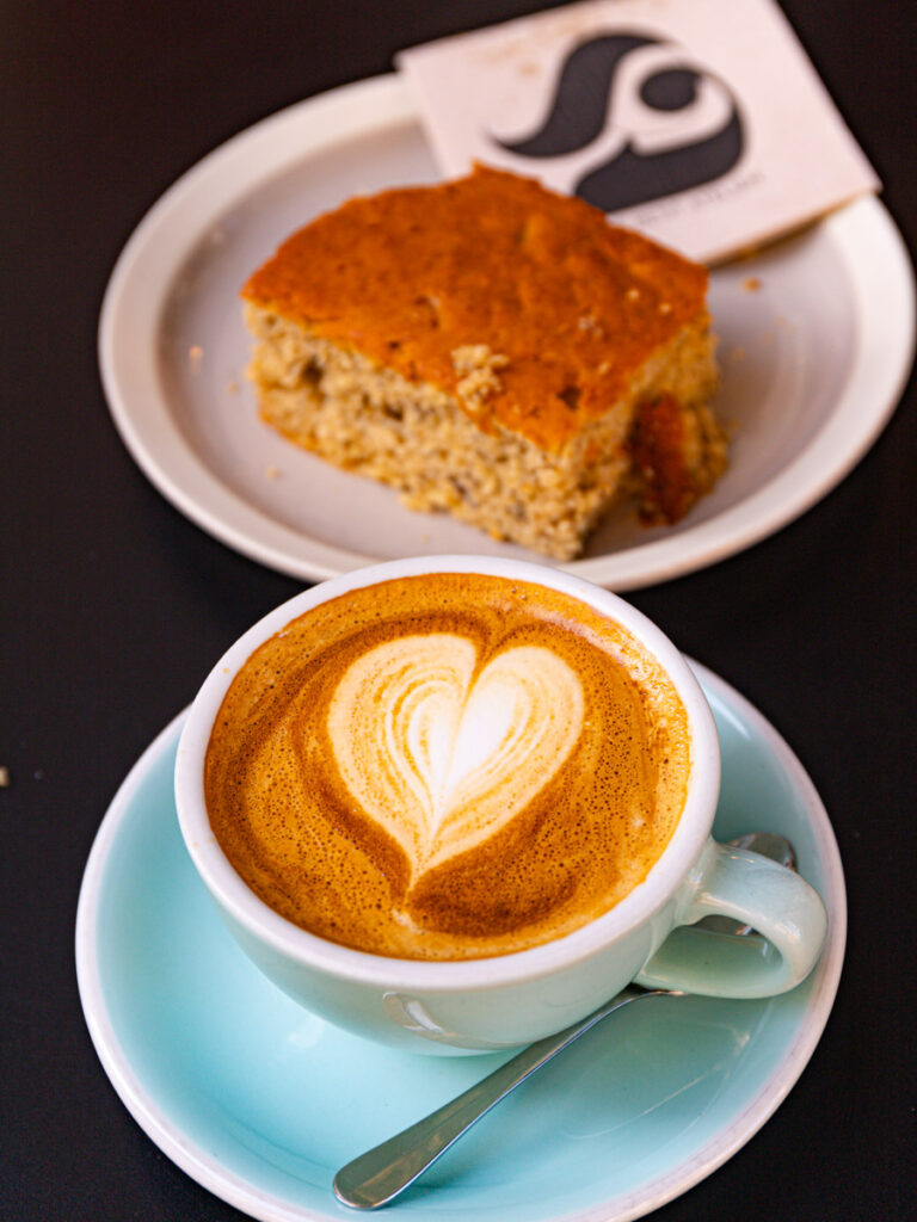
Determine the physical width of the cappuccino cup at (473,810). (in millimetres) approx. 86 millimetres
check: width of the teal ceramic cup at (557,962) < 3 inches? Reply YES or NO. NO
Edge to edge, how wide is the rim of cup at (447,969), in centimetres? approx. 8.9 centimetres
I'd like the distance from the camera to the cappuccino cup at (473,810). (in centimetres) approx. 33.8 centimetres
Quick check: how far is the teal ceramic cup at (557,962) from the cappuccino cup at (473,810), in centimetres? approx. 3.9 centimetres
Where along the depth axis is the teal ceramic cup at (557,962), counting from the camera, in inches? approx. 12.1 inches
